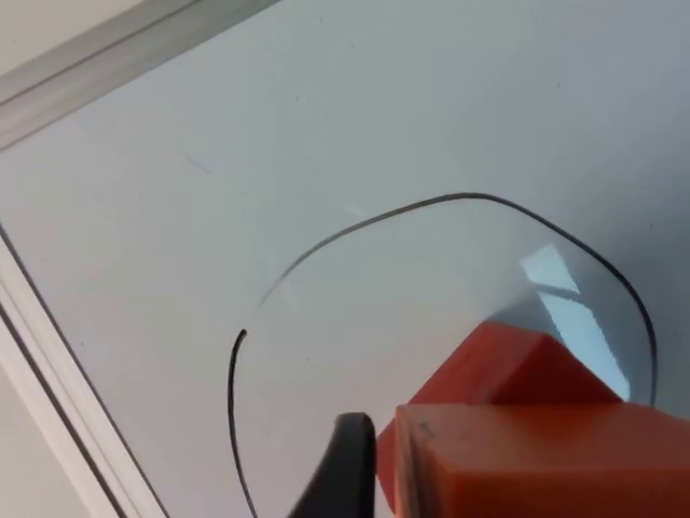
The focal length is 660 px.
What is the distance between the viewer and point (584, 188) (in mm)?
201

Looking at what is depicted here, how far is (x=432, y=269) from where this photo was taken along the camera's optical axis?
0.196m

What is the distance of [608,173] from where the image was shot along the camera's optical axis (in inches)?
7.92

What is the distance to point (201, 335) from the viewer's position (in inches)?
7.49

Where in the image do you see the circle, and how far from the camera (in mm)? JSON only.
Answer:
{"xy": [430, 203], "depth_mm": 197}

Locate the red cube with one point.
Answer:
[500,367]

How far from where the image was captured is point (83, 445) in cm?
18.8

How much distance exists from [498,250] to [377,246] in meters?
0.036

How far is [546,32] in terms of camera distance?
7.92 inches

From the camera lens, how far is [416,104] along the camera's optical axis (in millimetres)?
197

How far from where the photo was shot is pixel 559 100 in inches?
7.91

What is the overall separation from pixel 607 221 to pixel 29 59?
175 millimetres

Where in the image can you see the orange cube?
(539, 464)

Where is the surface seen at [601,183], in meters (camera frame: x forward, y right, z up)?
(0.201, 0.076, 0.026)

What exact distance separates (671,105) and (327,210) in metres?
0.110

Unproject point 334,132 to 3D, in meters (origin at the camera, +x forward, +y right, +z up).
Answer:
(0.195, -0.004, 0.041)

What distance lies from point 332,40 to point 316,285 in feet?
0.238
